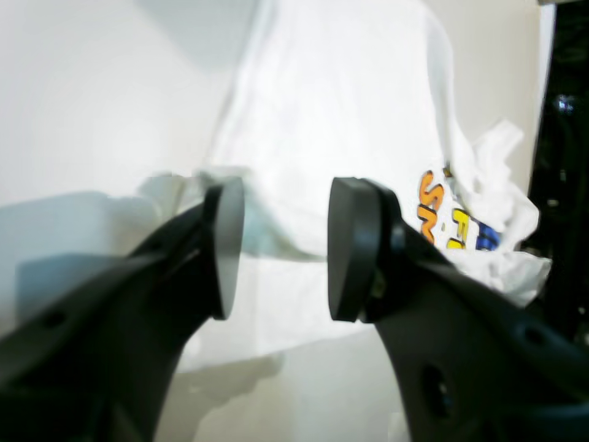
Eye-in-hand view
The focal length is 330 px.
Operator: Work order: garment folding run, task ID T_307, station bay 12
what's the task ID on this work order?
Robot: T_307
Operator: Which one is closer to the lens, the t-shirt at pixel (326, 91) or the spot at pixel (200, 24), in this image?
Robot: the spot at pixel (200, 24)
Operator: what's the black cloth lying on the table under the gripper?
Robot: The cloth under the gripper is white, not black.
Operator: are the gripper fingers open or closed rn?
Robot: open
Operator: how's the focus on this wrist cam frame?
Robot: soft, a bit blurry
